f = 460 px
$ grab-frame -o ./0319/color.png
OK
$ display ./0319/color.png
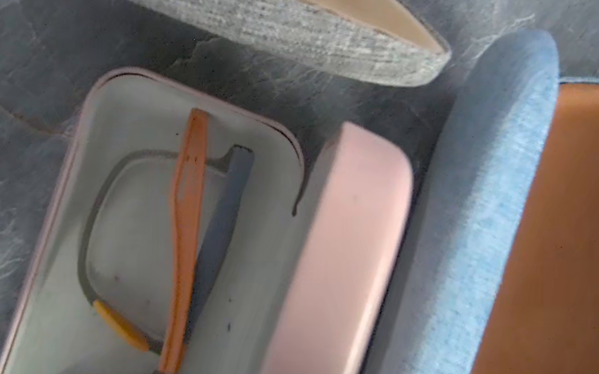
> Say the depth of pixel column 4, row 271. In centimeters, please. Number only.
12.8
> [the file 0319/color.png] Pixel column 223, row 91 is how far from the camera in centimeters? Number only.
14.3
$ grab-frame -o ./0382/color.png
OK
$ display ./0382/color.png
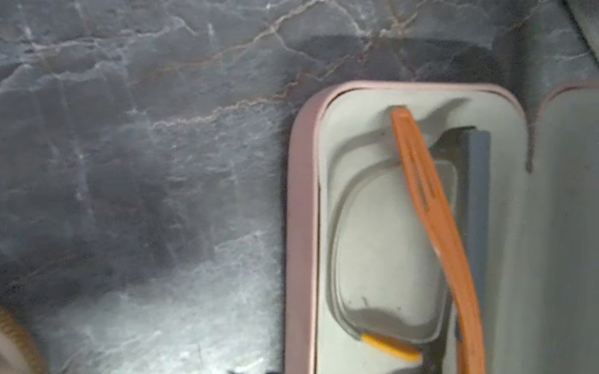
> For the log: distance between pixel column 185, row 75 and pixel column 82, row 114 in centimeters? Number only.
2.7
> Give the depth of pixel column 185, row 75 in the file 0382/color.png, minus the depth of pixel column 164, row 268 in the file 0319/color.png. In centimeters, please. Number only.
-3.4
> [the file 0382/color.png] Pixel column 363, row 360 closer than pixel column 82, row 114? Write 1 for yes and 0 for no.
0
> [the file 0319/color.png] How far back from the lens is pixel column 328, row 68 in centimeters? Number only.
10.4
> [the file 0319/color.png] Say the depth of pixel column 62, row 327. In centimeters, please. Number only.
13.7
